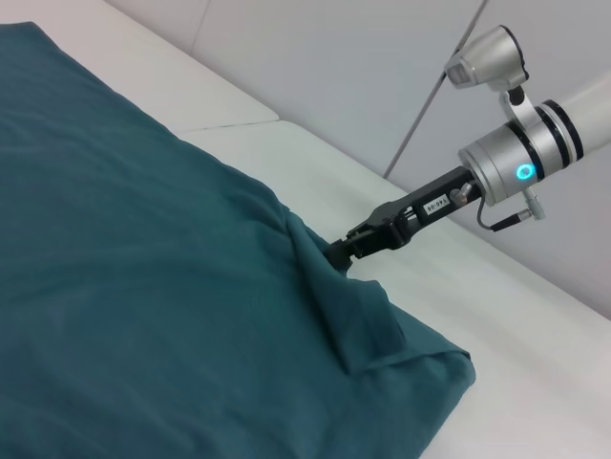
Euclidean the shirt near (144, 288)–the grey wall near (382, 67):
526 mm
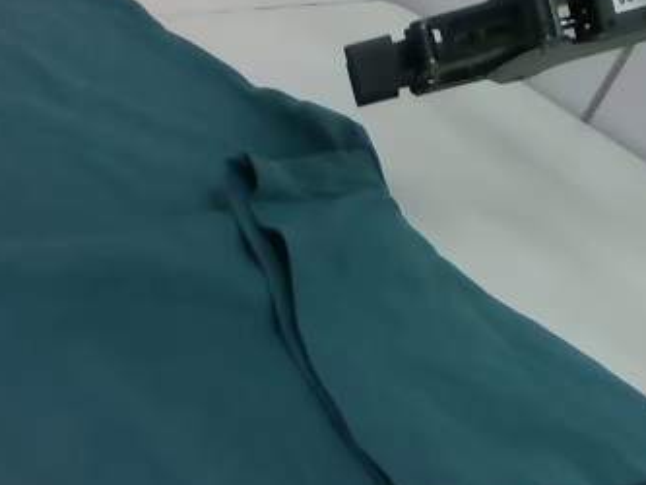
Euclidean the shirt near (39, 350)–pixel (336, 369):
107 mm
